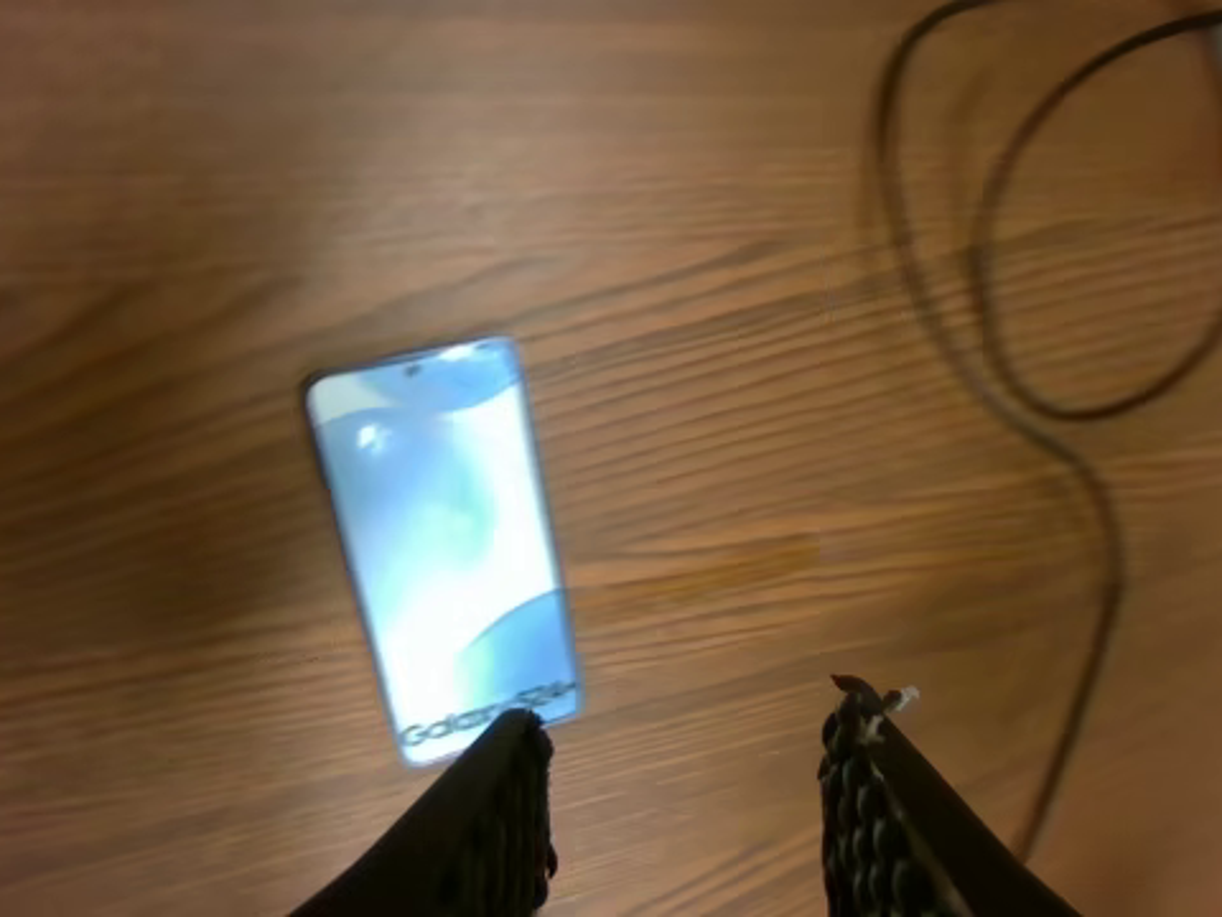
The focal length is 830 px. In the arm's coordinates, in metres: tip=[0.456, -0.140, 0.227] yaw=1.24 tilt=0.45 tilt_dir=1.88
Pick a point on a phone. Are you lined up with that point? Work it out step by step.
Phone: at (421, 429)
Where the gripper would land: (430, 440)
Offset right in the picture ≈ -0.004 m
Offset up in the picture ≈ 0.004 m
Picture right, in the arm's axes = (cos(yaw), sin(yaw)) = (cos(1.24), sin(1.24)) = (0.325, 0.946)
Picture up, in the arm's axes = (-sin(yaw), cos(yaw)) = (-0.946, 0.325)
Move = offset right * picture right + offset up * picture up = -0.004 * (0.325, 0.946) + 0.004 * (-0.946, 0.325) = (-0.005, -0.002) m
New position = tip + move = (0.456, -0.140) + (-0.005, -0.002) = (0.451, -0.142) m
Length of the move = sqrt((-0.005)^2 + (-0.002)^2) = 0.005 m
Lined up (within 0.02 m)? 0.005 < 0.02, so yes
